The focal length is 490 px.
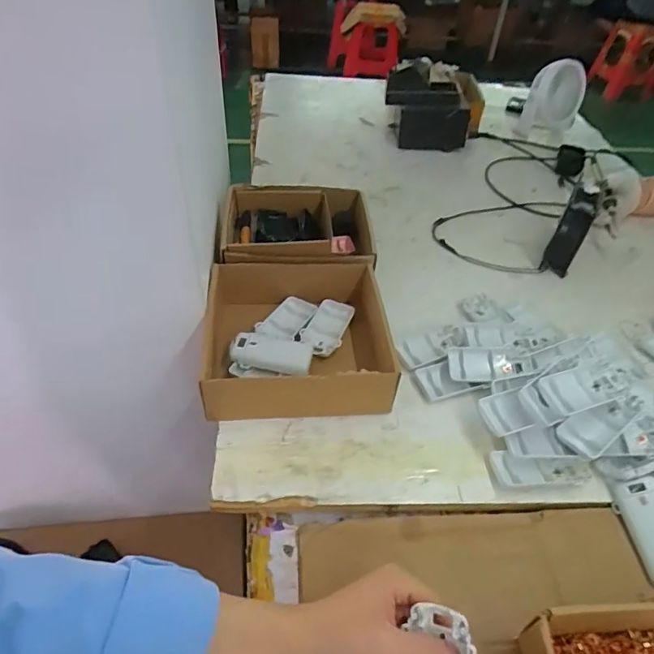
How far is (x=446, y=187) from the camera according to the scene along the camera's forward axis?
2.920 feet

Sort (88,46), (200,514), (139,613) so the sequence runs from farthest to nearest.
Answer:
(200,514), (139,613), (88,46)

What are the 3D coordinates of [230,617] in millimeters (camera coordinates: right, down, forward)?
(-71, 212, 357)

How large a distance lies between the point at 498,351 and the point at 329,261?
23.4 centimetres

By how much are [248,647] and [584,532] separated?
32.2 cm

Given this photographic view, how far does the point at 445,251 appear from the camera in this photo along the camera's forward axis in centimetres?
76.3

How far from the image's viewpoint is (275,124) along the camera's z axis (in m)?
1.031

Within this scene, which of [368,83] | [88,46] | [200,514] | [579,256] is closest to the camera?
[88,46]

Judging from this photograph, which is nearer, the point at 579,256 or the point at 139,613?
the point at 139,613

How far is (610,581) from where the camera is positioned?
0.436 meters

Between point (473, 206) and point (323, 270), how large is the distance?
0.366m

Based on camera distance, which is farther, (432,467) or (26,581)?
(432,467)

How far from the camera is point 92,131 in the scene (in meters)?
0.258

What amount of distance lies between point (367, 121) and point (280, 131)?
0.197 meters

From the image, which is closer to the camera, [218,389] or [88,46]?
[88,46]

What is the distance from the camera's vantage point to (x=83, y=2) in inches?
5.53

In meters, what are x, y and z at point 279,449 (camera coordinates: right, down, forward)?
(-0.049, 0.126, 0.500)

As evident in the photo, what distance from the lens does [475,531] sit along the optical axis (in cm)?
46.9

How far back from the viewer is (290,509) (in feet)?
1.521

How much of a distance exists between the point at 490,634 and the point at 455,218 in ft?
1.989

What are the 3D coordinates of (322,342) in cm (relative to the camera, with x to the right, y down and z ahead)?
(-0.5, 1.9, 59.8)

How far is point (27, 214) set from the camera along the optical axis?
0.338 meters

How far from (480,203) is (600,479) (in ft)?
1.686
